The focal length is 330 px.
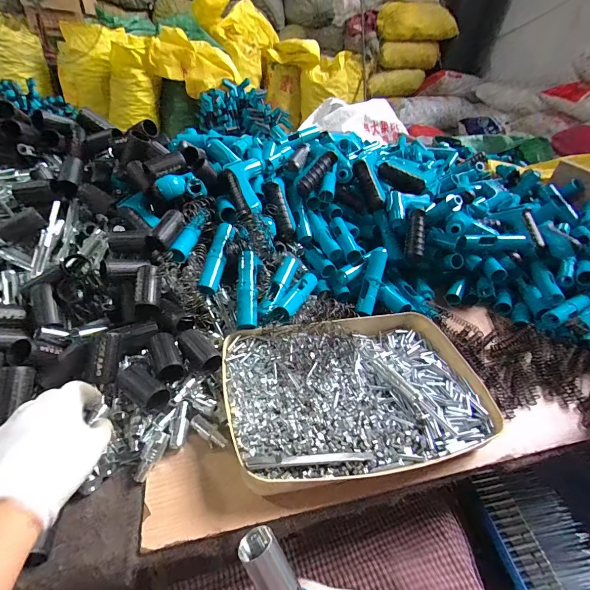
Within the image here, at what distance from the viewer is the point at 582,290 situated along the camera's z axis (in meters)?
0.632

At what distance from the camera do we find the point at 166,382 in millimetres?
416

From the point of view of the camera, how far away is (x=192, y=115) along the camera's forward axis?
2449 millimetres

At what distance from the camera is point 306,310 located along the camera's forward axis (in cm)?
51.9

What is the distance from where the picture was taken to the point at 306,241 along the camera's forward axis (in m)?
0.638

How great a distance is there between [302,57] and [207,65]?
0.701m

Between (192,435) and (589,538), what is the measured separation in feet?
2.142

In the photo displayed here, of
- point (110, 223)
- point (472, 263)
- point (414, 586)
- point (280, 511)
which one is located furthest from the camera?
point (472, 263)

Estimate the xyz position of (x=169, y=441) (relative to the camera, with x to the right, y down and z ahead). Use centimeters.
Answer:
(-14.5, 16.8, 38.1)

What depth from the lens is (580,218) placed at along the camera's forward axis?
741mm

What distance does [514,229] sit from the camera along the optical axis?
718 mm

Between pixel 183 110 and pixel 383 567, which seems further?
pixel 183 110

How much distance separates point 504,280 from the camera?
2.158 ft

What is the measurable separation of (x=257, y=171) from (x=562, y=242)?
596 mm

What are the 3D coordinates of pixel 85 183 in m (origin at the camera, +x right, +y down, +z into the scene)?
(-0.357, -0.190, 0.565)

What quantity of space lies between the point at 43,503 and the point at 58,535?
0.103 meters

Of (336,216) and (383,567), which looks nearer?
(383,567)

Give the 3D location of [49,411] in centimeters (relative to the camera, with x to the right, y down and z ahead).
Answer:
(-23.2, 11.0, 31.3)

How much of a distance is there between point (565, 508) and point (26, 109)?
282.3cm

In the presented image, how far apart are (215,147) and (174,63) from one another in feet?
7.020

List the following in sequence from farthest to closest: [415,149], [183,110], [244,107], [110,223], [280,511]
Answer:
[183,110]
[244,107]
[415,149]
[110,223]
[280,511]

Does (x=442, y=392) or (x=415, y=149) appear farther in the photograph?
(x=415, y=149)

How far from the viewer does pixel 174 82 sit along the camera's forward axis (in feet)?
7.853
